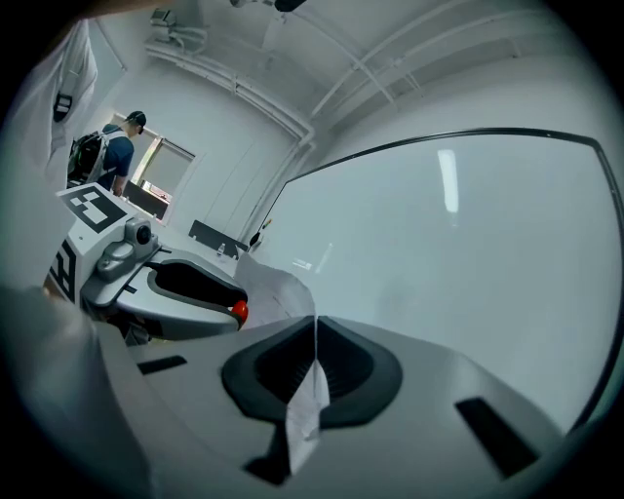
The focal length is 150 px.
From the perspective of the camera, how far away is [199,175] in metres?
1.32

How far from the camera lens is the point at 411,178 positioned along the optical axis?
0.22 m

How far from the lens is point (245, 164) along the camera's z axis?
1.50 metres

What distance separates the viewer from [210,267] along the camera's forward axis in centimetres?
12.7

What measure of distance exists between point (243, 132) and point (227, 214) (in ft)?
3.37

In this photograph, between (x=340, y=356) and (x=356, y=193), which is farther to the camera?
(x=356, y=193)

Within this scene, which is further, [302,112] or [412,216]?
[302,112]

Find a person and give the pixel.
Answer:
[117,146]

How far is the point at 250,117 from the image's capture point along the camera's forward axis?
1.38 meters

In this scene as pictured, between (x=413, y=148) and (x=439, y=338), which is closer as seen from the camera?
(x=439, y=338)

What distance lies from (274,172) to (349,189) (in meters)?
1.61

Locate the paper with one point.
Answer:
[304, 409]

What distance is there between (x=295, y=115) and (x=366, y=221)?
72.58 inches

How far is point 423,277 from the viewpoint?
6.37 inches

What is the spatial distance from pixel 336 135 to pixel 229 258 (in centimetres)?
200.4

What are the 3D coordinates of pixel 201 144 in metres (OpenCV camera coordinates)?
(-1.310, -1.178, 1.248)

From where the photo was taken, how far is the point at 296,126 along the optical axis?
1.46 meters

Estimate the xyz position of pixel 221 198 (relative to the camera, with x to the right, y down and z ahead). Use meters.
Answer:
(-1.057, -0.548, 1.473)

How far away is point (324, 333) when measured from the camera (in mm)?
96
